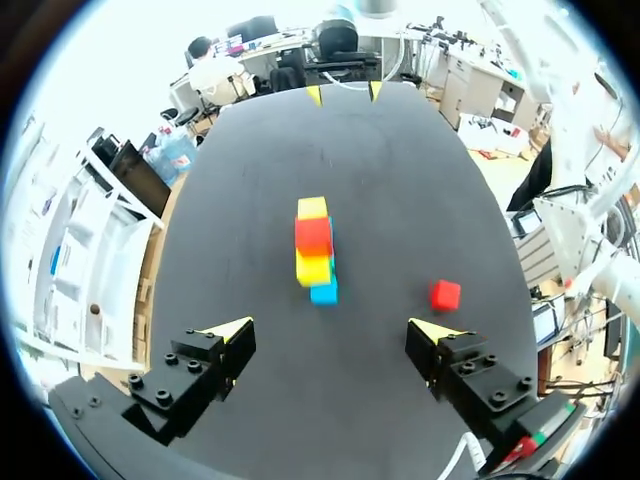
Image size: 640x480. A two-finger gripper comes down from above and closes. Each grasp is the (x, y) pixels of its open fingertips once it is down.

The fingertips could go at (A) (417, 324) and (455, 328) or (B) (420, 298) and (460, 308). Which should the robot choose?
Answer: B

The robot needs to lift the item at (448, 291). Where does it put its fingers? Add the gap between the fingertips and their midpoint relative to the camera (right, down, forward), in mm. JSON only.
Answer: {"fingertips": [[437, 318], [446, 279]], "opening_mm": 58, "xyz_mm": [153, 73, 250]}

